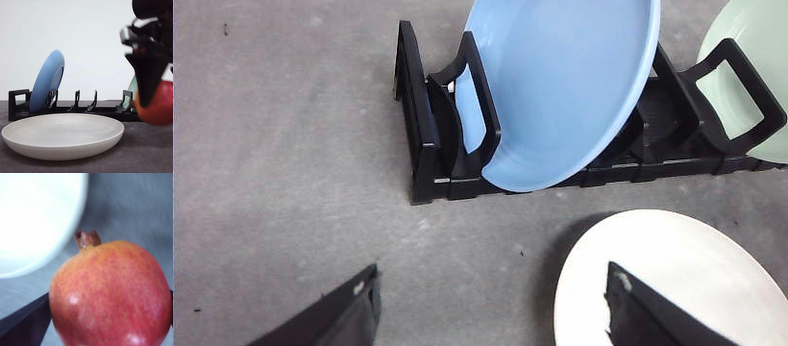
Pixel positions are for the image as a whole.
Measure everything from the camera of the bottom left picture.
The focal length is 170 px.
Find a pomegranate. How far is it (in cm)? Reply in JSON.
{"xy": [110, 293], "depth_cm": 7.9}
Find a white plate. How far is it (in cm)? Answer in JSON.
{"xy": [28, 214], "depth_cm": 17.8}
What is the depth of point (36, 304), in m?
0.10
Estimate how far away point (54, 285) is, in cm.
9.2
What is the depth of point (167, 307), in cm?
9.0
